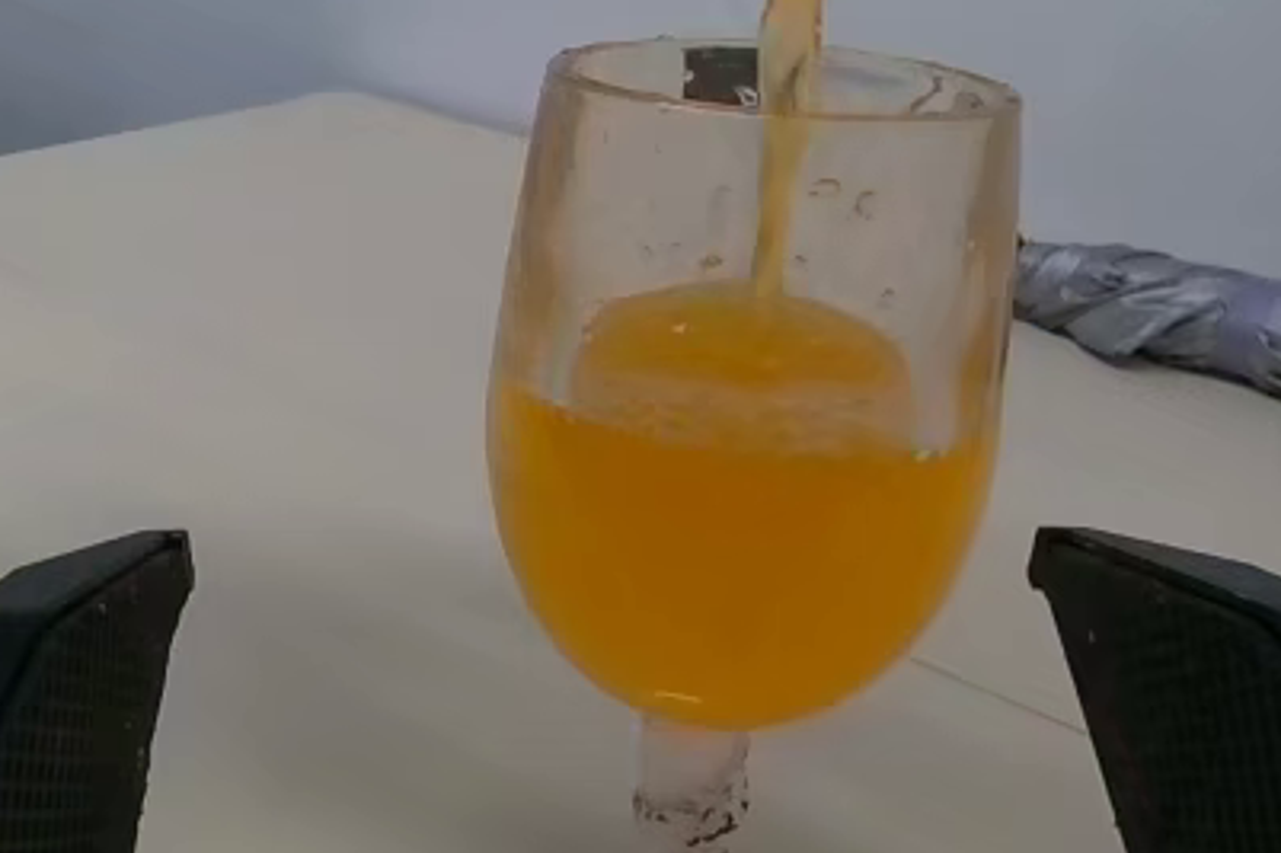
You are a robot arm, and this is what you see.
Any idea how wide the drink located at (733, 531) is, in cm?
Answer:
6 centimetres
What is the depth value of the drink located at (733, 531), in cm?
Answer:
15 centimetres
